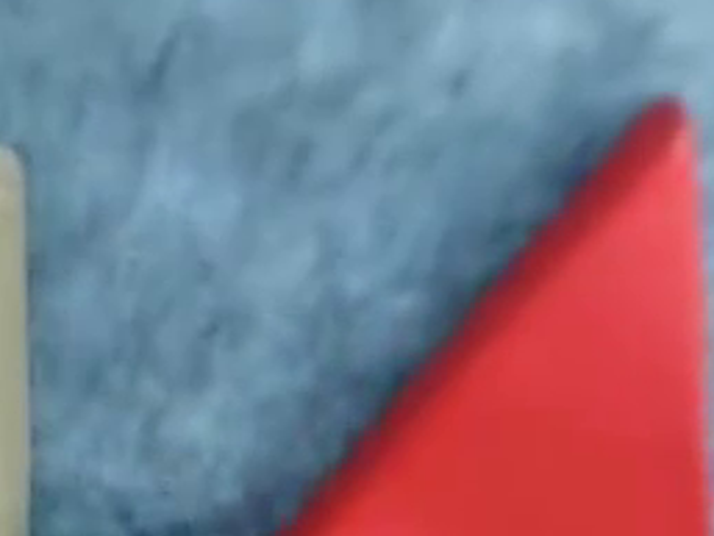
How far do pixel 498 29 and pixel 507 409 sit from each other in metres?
0.028

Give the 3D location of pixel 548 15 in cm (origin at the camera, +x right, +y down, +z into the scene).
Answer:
(1.3, -1.7, 8.9)

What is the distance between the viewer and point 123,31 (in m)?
0.086

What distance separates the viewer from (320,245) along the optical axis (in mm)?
96

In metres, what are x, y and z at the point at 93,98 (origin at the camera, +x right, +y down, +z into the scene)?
(-0.019, -0.012, 0.088)

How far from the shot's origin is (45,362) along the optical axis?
9.9cm

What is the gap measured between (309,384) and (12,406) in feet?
0.079

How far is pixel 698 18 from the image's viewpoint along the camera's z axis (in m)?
0.090

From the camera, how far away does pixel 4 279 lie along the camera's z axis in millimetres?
89

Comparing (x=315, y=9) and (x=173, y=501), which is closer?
(x=315, y=9)

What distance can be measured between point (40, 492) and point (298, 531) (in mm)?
23

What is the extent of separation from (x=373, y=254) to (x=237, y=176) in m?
0.012

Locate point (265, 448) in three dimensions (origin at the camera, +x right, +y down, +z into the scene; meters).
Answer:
(-0.008, 0.015, 0.105)

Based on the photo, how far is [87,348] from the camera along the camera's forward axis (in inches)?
3.87

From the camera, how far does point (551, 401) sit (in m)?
0.094

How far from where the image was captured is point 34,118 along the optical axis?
89mm

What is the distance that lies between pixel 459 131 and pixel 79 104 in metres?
0.027

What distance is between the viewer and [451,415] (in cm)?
9.5

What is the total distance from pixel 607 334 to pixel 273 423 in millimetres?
29
